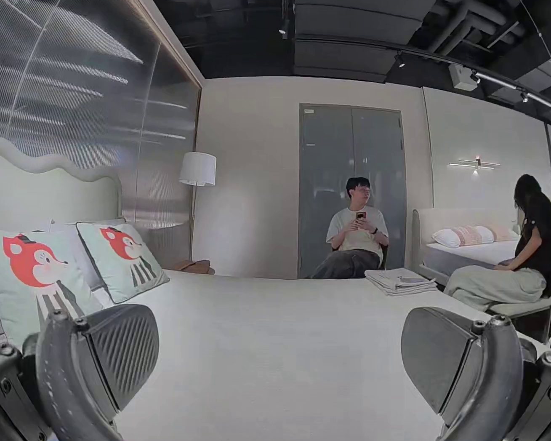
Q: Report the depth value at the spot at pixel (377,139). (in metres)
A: The spot at pixel (377,139) is at a depth of 2.85 m.
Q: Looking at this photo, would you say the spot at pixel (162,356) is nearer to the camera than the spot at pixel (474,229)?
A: yes
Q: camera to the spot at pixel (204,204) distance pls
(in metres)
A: In camera coordinates, the spot at pixel (204,204) has a depth of 2.97 m.
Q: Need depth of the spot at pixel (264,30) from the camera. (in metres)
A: The distance between the lens and the spot at pixel (264,30) is 2.85 m.
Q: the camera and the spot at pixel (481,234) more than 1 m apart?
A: yes
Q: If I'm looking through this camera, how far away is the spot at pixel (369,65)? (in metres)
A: From the lens, the spot at pixel (369,65) is about 2.47 m away.
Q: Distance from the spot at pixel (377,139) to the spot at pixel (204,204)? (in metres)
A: Between the spot at pixel (204,204) and the spot at pixel (377,139), the distance is 2.42 m.
